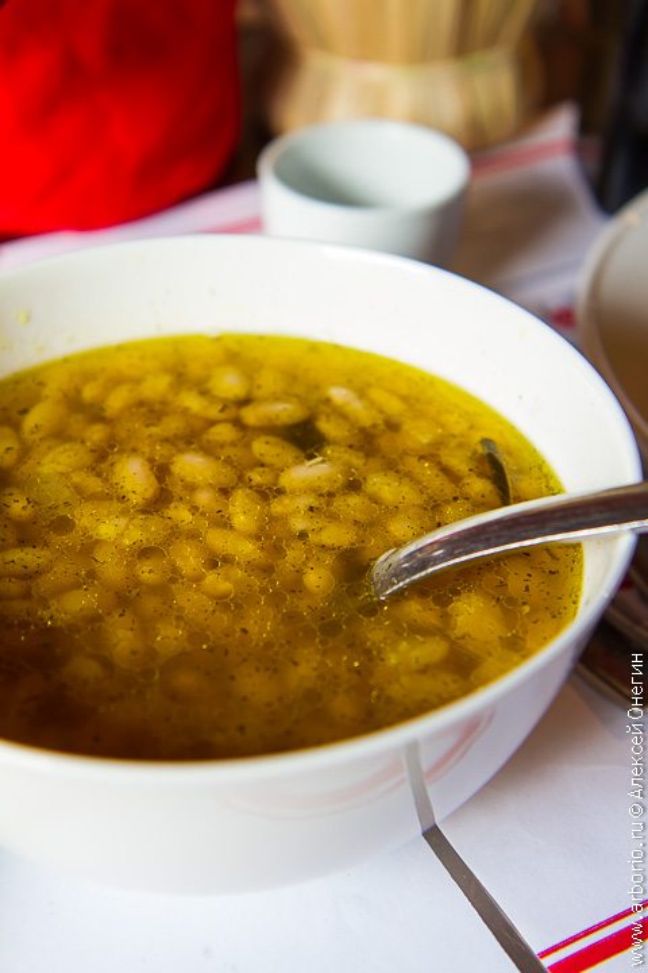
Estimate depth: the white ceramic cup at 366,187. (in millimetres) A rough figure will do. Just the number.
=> 583
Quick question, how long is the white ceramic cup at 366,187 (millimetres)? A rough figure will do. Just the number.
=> 74
